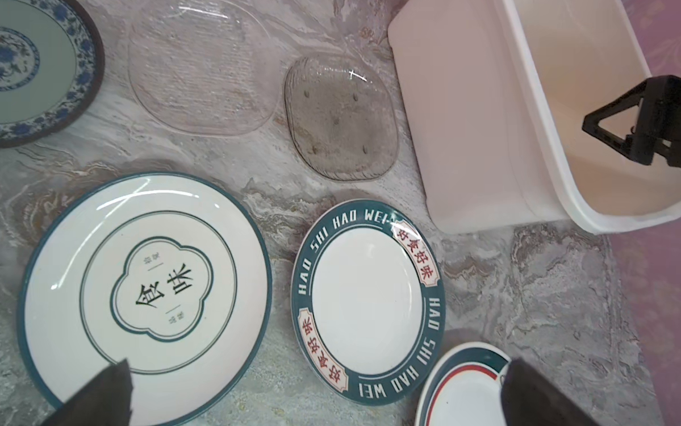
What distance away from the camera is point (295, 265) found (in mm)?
357

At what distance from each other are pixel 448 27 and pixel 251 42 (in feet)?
0.706

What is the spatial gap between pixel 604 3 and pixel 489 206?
0.294 meters

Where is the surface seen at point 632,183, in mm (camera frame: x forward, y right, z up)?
(457, 331, 35)

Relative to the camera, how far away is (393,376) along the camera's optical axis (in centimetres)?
39.7

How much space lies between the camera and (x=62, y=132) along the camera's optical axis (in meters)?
0.295

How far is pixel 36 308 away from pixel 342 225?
0.259 meters

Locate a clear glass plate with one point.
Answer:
(198, 62)

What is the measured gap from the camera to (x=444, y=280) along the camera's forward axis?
1.542ft

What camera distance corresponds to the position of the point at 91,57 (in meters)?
0.304

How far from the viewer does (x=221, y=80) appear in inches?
14.67

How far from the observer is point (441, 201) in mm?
452

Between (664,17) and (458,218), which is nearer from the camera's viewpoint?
(458,218)

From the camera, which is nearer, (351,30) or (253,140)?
(253,140)

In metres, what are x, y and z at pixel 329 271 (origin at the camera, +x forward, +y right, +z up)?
(0.389, -0.012, -0.052)

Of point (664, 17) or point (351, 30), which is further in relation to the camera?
point (664, 17)

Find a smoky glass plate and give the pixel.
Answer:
(339,117)

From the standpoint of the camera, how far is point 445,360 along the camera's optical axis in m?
0.423

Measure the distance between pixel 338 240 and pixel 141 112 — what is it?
0.221m
